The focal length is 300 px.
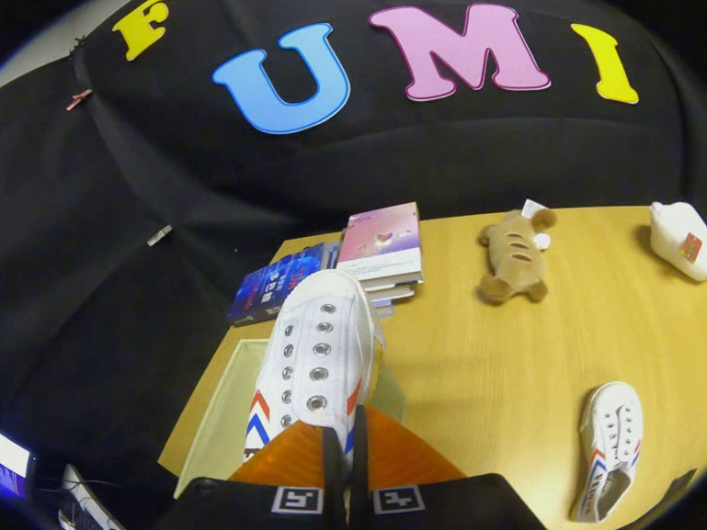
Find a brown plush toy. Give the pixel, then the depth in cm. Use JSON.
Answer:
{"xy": [514, 258], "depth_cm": 45.2}

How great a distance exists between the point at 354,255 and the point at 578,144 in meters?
0.630

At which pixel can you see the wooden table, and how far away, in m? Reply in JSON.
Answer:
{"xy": [580, 341], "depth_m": 0.342}

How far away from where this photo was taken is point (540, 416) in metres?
0.288

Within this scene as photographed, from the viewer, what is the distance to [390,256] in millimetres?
520

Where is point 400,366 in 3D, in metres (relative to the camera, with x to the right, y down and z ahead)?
(0.074, 0.181, 0.445)

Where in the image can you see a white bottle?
[683,240]

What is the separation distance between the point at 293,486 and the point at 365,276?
1.441 feet

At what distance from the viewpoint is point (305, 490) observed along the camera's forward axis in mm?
60

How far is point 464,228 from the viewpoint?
66.9cm

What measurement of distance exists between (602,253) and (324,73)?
0.721m

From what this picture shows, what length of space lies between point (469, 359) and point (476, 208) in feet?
1.588

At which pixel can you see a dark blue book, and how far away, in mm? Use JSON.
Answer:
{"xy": [277, 284], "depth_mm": 641}

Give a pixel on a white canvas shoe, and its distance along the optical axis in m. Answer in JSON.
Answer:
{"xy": [315, 359], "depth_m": 0.145}

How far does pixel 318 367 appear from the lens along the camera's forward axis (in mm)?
141

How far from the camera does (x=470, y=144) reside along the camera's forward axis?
0.612 meters

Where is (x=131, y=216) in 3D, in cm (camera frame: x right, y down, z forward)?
(-74.0, -20.7, 80.4)

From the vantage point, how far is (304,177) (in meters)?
0.775

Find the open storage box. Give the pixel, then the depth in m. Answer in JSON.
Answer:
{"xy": [217, 405], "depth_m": 0.313}

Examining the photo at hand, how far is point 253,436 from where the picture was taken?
0.120 metres

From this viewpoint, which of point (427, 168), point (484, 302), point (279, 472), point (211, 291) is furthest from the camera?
point (211, 291)

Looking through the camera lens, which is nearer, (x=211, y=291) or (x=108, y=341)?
(x=108, y=341)

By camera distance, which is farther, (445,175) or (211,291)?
(211,291)
